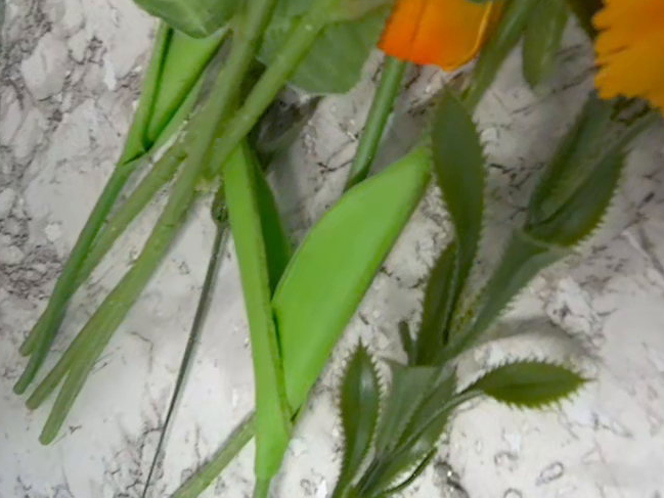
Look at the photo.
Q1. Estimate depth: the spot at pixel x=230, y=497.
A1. ~253 mm

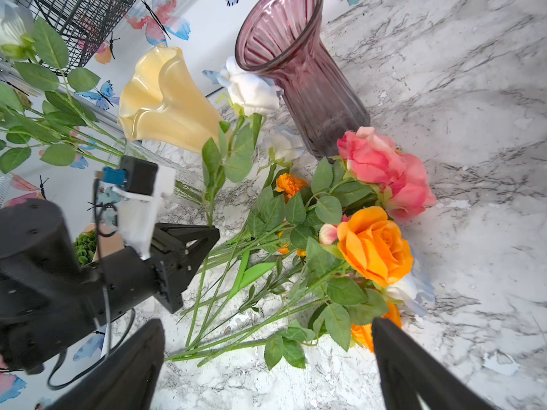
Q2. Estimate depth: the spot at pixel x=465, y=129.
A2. ~305 mm

